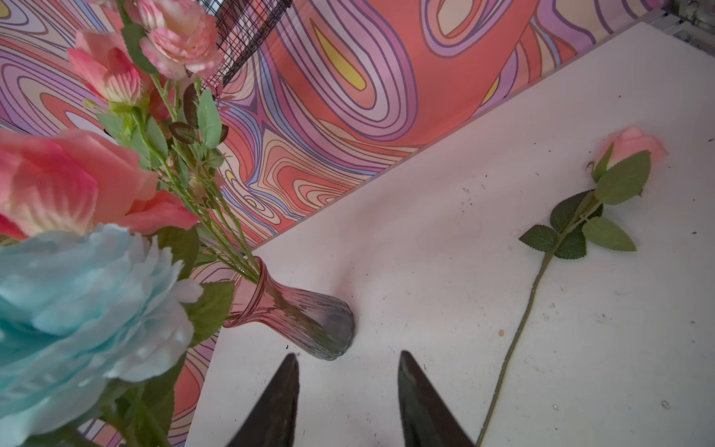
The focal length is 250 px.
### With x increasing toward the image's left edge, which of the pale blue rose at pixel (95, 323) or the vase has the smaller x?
the vase

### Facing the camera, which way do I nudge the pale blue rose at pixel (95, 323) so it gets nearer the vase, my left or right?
left

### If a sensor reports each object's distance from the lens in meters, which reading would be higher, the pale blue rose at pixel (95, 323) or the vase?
the vase

